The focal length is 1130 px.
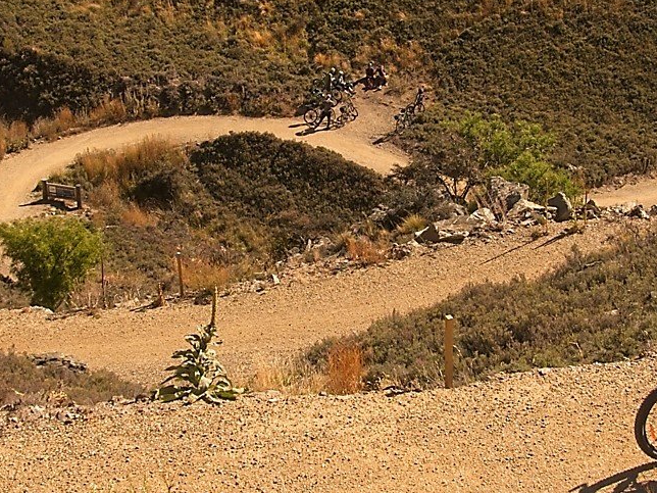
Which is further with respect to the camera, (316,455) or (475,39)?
(475,39)

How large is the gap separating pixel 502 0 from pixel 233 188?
35.7 ft

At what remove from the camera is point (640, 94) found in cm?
3204

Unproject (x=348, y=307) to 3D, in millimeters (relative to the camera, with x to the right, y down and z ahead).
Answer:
(346, 1019, 19202)

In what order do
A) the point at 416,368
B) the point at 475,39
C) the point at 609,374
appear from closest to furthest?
1. the point at 609,374
2. the point at 416,368
3. the point at 475,39

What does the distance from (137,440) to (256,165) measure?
18682 millimetres

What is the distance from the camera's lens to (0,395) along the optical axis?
14459 mm

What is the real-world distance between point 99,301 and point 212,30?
48.9ft

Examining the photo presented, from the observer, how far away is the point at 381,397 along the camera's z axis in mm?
12171

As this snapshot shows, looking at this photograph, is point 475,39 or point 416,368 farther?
point 475,39

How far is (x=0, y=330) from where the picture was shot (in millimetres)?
18889

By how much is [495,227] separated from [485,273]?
87.4 inches

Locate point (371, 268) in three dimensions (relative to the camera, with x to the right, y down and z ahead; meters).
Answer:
(0.81, 0.40, 20.80)

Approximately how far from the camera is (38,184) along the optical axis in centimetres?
2921

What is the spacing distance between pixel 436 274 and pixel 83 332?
6.19 metres

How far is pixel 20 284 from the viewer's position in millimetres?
22827

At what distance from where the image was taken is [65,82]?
32.7 m

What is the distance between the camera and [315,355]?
16.3 meters

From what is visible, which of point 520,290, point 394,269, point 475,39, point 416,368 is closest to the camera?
point 416,368

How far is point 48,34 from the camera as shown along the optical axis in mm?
33739

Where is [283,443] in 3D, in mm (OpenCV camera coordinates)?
(-438, 1921, 11261)

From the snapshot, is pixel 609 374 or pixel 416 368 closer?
pixel 609 374

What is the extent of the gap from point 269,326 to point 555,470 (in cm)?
889
